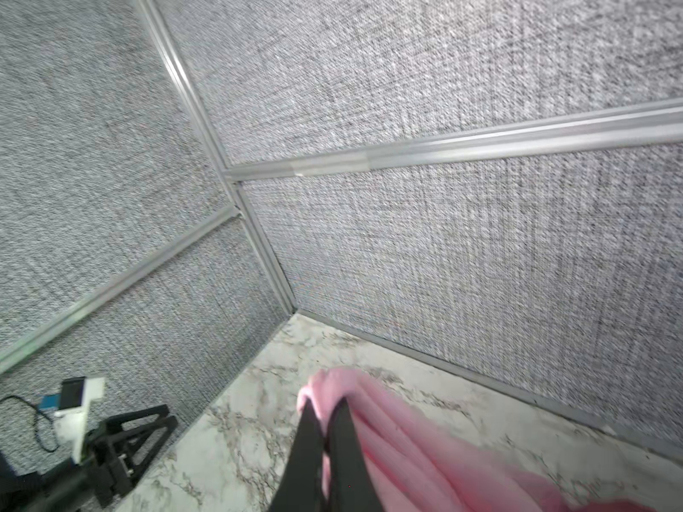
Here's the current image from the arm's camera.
Given the spot at <656, 279> and the spot at <382, 189>, the farther one from the lens is the spot at <382, 189>.
From the viewpoint, the spot at <432, 211> is farther than the spot at <530, 165> by approximately 12.5 cm.
The camera is separated from the spot at <66, 363> by 58.8 cm.
